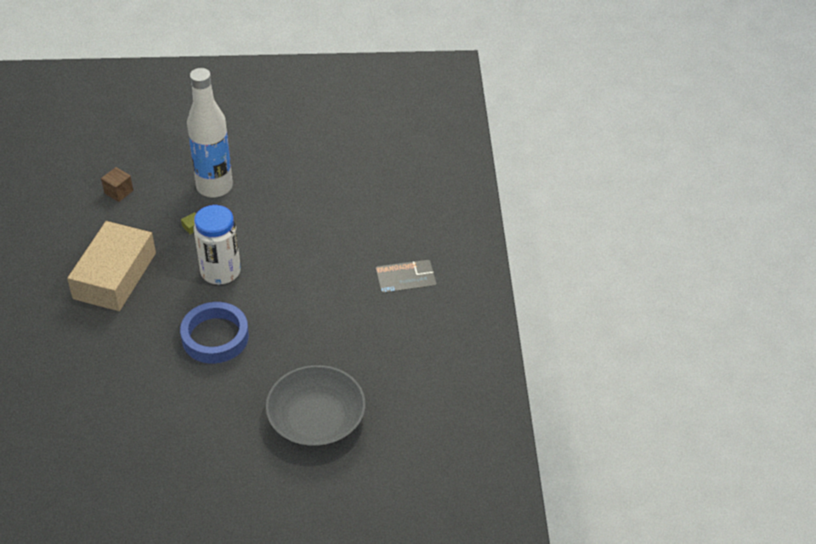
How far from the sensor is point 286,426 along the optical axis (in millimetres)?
1805

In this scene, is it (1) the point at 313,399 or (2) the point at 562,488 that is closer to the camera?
(1) the point at 313,399

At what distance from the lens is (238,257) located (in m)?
1.984

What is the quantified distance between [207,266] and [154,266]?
0.108 metres

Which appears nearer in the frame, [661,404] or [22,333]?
[22,333]

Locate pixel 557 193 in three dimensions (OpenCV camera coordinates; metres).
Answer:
(0.384, -0.202, 3.334)

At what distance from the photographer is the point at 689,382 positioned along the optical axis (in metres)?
2.926

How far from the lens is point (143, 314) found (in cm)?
195.2

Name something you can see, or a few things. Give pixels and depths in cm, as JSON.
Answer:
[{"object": "bowl", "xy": [315, 405], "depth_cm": 183.8}, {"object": "jar", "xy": [217, 245], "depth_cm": 192.5}]

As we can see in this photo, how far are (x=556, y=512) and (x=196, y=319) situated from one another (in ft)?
3.515

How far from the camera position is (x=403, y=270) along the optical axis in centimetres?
201.9

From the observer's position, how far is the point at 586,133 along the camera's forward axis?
137.57 inches

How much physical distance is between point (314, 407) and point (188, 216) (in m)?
0.428

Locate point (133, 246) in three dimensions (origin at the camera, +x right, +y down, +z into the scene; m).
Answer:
(-0.420, -0.040, 1.981)

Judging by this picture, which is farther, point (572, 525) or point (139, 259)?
point (572, 525)

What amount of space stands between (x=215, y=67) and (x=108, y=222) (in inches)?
18.17

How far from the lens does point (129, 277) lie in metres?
1.961

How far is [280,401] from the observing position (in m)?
1.828
